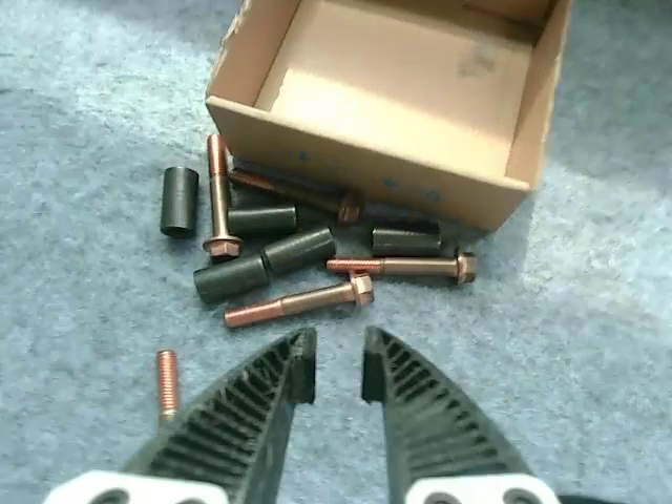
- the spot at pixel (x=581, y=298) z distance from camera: 24.4 centimeters
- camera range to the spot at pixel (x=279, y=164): 25.2 centimeters
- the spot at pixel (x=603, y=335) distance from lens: 23.8 centimeters
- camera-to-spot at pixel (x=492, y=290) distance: 24.5 centimeters
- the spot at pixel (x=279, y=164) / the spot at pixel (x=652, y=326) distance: 20.8 centimeters
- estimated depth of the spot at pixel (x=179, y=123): 27.2 centimeters
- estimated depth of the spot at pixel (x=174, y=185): 24.3 centimeters
